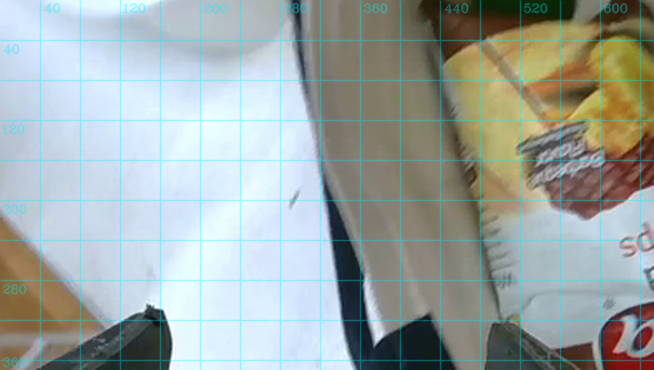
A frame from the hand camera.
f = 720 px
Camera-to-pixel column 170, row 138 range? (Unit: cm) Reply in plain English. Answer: Seen from the camera, pixel column 170, row 138 lies at a depth of 55.5 centimeters.
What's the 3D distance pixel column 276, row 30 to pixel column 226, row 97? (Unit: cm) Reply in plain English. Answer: In the real scene, pixel column 276, row 30 and pixel column 226, row 97 are separated by 6.1 centimeters, point to point.
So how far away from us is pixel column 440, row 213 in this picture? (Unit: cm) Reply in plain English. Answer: The camera is separated from pixel column 440, row 213 by 36.6 centimeters.
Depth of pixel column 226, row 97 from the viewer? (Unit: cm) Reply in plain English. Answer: The distance from the camera to pixel column 226, row 97 is 54.7 centimeters.
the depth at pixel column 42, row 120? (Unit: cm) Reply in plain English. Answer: The camera sees pixel column 42, row 120 at a depth of 59.4 centimeters.
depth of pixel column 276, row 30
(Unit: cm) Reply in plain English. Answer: From the viewpoint of this photo, pixel column 276, row 30 is 53.9 centimeters away.
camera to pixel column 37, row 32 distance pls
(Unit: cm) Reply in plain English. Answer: From the lens, pixel column 37, row 32 is about 61.2 centimeters away.
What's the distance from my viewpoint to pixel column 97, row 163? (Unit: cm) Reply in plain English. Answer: The range from the camera to pixel column 97, row 163 is 57.0 centimeters.
